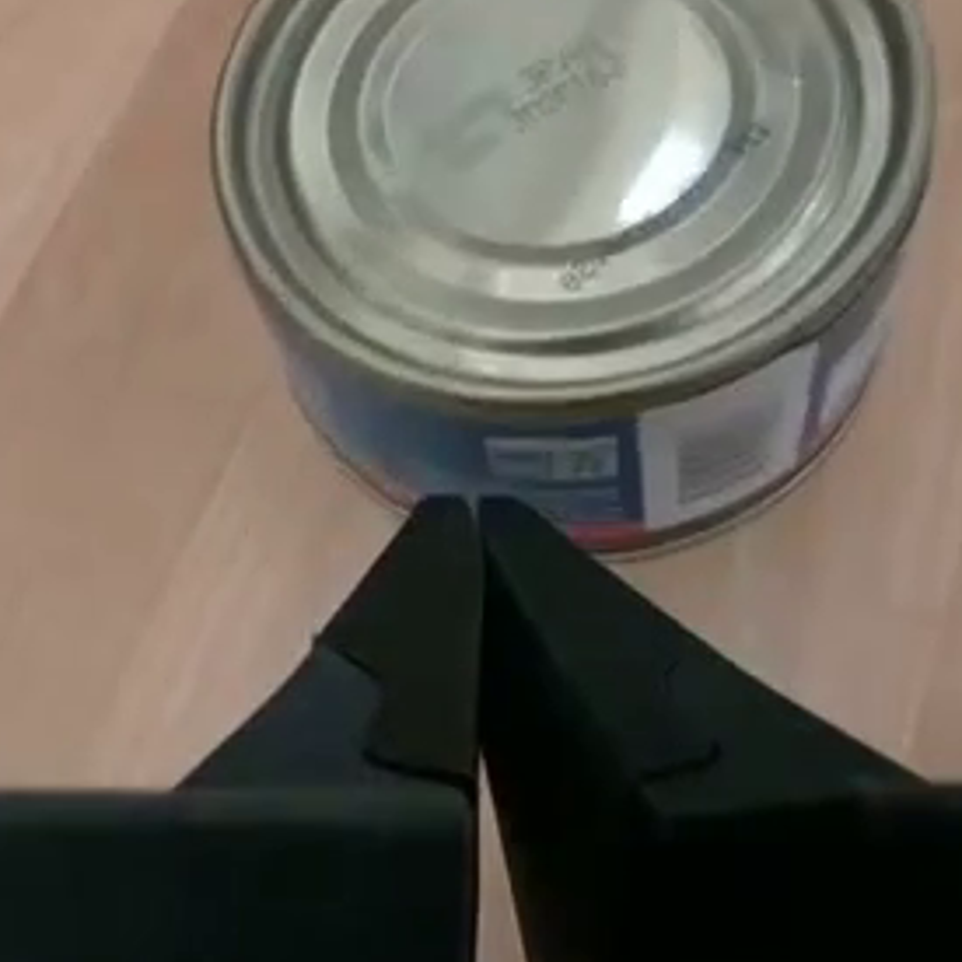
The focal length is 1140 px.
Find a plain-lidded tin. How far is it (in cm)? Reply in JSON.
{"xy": [571, 127], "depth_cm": 12.3}
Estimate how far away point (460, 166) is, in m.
0.12
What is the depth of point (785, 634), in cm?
13.8
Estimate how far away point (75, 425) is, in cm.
17.1
